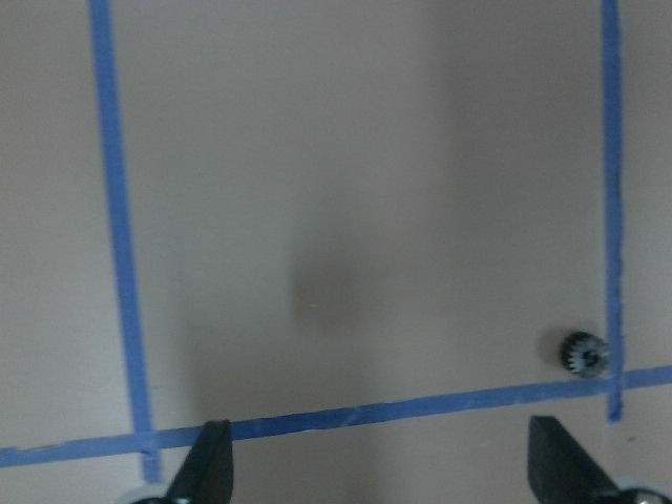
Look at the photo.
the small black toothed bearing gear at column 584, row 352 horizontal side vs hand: right
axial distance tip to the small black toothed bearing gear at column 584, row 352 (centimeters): 8.5
